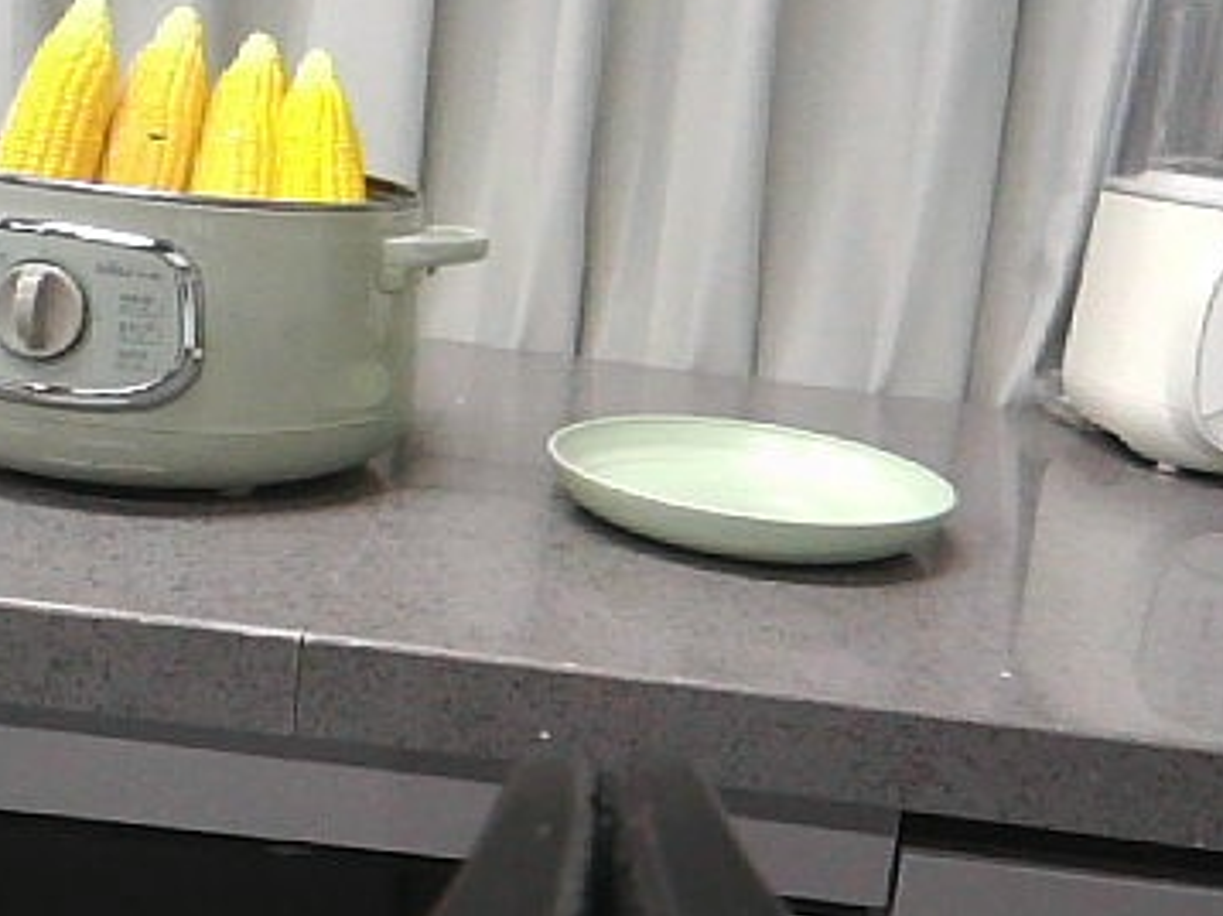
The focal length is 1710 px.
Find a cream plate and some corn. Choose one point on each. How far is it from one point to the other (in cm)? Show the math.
Cream plate: pixel (722, 476), depth ≈ 87.5 cm
Corn: pixel (59, 104), depth ≈ 82.5 cm
Difference in the image plane ≈ 36.9 cm
Depth difference = 87.5 - 82.5 = 5.0 cm
Total distance = √(difference in the image plane² + depth difference²) = √(36.9² + 5.0²) = 37.2 cm
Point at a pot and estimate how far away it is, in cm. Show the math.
Position in the image: (90, 333)
Edge pixels: (140, 483), (169, 198)
Apparent size = √((169 - 140)² + (483 - 198)²) = 286 px
Actual size ≈ 12.1 cm
Depth = focal length × actual size / apparent size = 1710 × 12.1 / 286 = 72.3 cm
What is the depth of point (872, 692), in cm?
62.2
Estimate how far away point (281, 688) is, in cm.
61.3
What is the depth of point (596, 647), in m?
0.635
